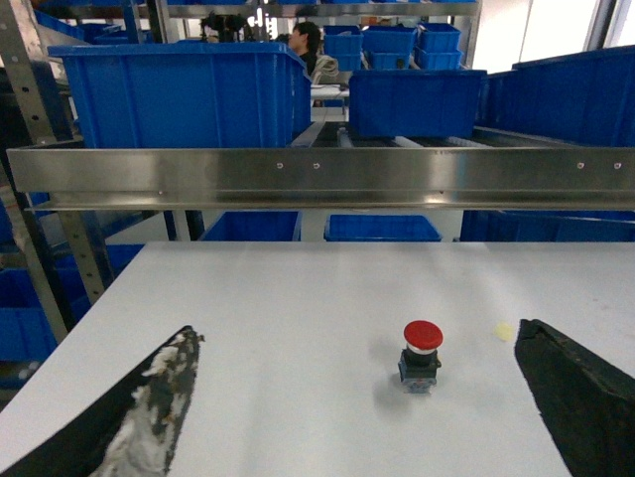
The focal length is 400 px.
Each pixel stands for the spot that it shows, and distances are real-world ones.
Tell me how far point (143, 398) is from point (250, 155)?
0.570 m

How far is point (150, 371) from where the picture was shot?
79 mm

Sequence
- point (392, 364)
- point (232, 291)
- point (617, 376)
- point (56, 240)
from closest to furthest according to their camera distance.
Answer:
point (617, 376) → point (392, 364) → point (232, 291) → point (56, 240)

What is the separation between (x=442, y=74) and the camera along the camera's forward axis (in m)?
1.017

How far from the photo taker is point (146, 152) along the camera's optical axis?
1.988 feet

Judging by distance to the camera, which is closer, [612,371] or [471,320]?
[612,371]

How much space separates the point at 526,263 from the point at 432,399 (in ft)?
1.143

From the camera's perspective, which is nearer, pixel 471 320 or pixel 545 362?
pixel 545 362

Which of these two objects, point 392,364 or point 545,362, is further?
point 392,364

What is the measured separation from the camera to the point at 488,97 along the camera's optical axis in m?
1.149

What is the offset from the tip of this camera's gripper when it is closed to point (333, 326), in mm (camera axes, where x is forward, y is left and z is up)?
(413, -1, -81)

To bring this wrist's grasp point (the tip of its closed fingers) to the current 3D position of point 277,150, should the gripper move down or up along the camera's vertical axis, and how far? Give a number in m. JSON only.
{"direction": "up", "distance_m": 0.167}

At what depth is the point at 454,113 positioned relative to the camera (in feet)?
3.468

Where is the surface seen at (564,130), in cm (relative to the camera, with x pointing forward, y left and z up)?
(80.0, -47.5, 22.9)

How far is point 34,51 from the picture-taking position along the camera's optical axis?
0.699 meters

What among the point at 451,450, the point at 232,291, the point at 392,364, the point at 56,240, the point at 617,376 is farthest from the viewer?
the point at 56,240

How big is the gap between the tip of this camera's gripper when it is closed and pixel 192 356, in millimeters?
41

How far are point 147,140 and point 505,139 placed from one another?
74.7 cm

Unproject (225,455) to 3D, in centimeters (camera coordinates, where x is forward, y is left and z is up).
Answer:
(35.7, 9.0, -18.8)

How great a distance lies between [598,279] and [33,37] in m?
1.012

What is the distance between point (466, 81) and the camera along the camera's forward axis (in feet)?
3.353

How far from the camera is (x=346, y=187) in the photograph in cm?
63.4

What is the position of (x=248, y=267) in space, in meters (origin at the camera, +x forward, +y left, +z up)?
(0.641, 0.124, -0.036)

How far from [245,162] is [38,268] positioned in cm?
56.4

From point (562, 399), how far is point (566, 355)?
10 millimetres

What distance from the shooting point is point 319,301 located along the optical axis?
562mm

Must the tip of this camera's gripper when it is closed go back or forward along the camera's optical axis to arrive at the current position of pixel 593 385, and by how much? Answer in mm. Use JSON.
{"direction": "back", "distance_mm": 23}
